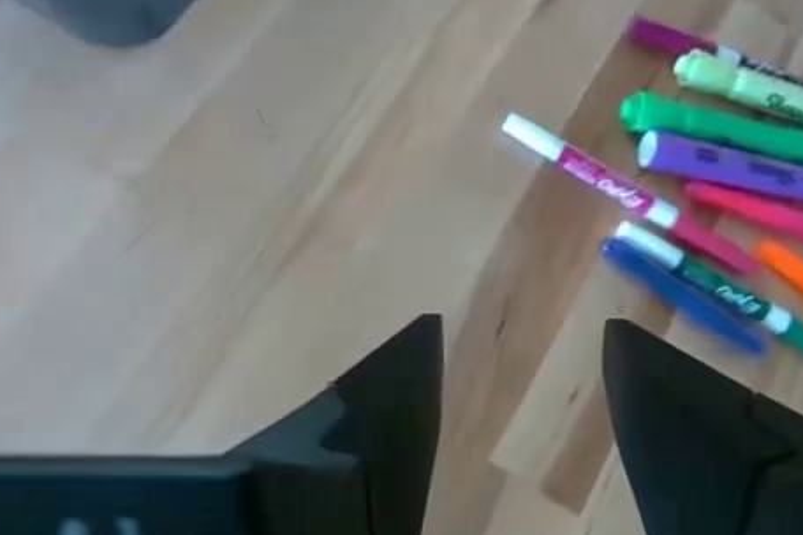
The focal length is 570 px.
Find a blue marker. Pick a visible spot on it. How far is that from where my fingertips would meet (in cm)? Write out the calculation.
Where the fingertips would meet: pixel (536, 348), depth ≈ 11.0 cm
Blue marker: pixel (641, 268), depth ≈ 25.5 cm
Forward = object depth - fingertip depth = 25.5 - 11.0 = 14.5 cm
Right of the fingertips ≈ 6.1 cm
Down from the fingertips ≈ -1.0 cm
Total distance = √(forward² + right² + down²) = √(14.5² + 6.1² + (-1.0)²) = 15.8 cm
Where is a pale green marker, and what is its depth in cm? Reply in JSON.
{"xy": [708, 74], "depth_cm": 28.0}
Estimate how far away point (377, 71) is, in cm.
25.5
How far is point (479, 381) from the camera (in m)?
0.234
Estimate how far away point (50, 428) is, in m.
0.196
